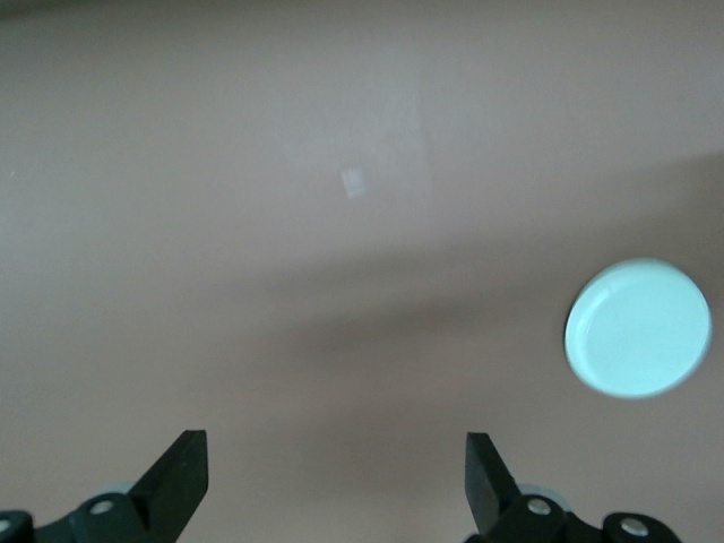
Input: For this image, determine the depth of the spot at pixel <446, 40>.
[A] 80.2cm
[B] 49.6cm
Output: B
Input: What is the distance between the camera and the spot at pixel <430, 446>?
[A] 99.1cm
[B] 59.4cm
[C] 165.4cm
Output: B
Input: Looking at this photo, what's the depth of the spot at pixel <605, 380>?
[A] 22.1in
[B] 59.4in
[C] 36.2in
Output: A
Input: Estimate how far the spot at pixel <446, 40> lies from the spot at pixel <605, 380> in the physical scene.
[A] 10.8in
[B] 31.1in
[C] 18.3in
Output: C
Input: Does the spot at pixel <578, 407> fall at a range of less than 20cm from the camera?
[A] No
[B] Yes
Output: A
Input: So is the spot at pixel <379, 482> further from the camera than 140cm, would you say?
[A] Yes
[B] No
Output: B
